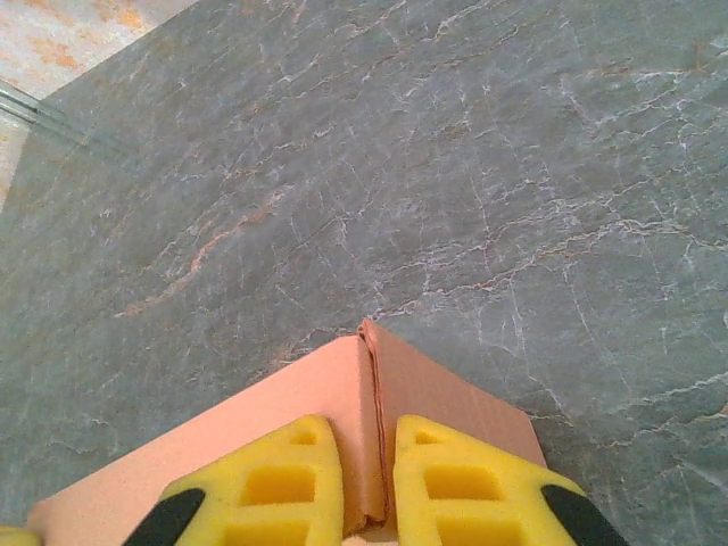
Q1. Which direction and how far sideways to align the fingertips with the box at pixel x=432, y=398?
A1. Right 0.6 inches

